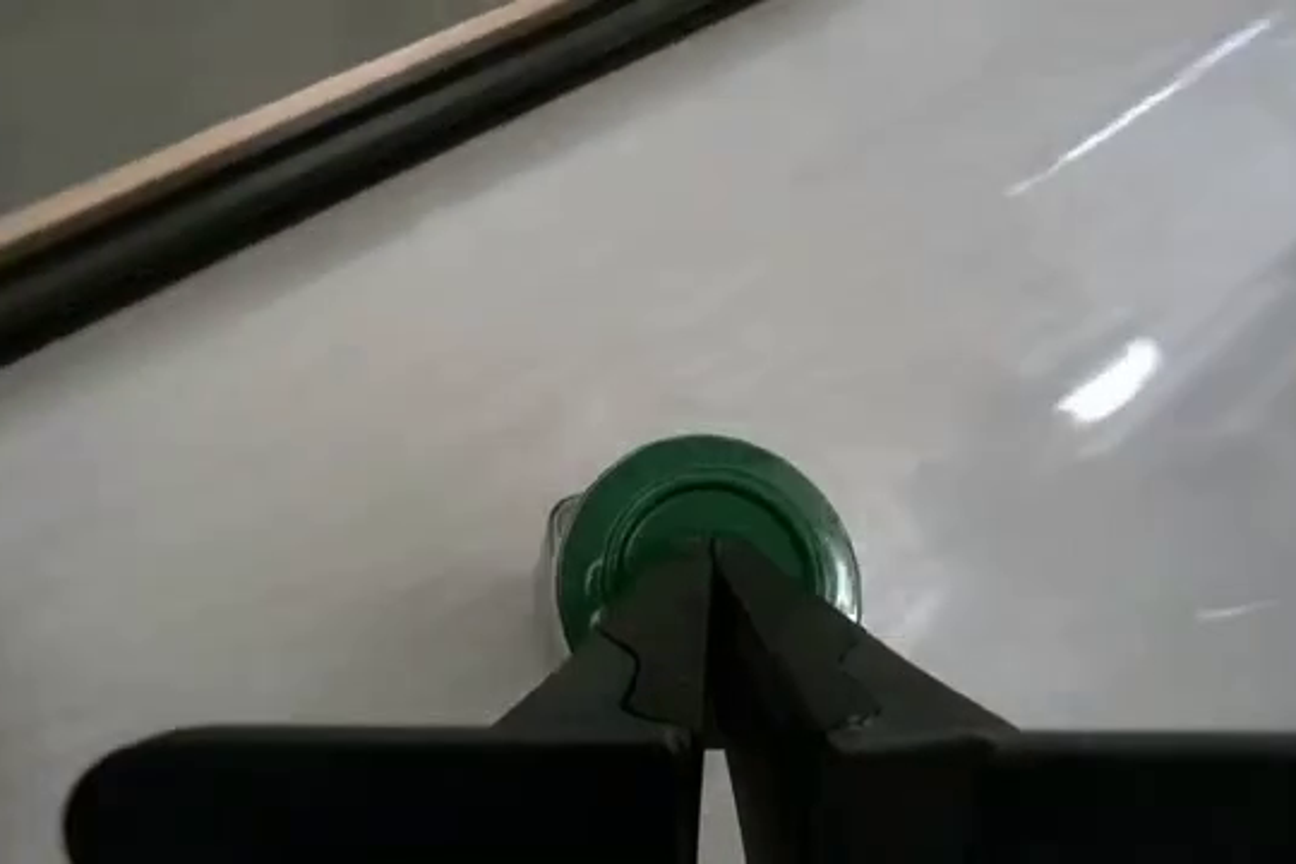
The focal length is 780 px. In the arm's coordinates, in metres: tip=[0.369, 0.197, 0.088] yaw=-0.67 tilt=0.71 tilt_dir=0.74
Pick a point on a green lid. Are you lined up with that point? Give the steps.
Green lid: pixel (702, 488)
Spot straight below the gripper: (627, 643)
Error right in the picture ~ -0.002 m
Error up in the picture ~ 0.011 m
Picture right, in the arm's axes = (cos(yaw), sin(yaw)) = (cos(-0.67), sin(-0.67)) = (0.784, -0.621)
Picture up, in the arm's axes = (-sin(yaw), cos(yaw)) = (0.621, 0.784)
Move = error right * picture right + error up * picture up = -0.002 * (0.784, -0.621) + 0.011 * (0.621, 0.784) = (0.005, 0.010) m
Goal = tip + move = (0.369, 0.197) + (0.005, 0.010) = (0.374, 0.207) m
Distance to move = sqrt(0.005**2 + 0.010**2) = 0.011 m
Lined up (within 0.02 m)? 0.011 < 0.02, so yes
